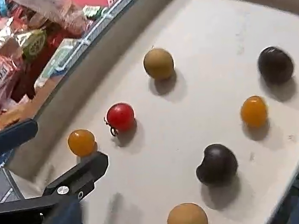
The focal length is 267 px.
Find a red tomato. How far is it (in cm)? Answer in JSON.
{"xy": [121, 115], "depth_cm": 20.3}
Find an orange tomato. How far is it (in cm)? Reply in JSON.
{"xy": [82, 143], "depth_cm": 20.7}
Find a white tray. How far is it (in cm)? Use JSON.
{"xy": [220, 24], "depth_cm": 24.1}
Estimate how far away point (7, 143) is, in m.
0.180
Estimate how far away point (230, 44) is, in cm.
22.7
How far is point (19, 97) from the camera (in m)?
0.519
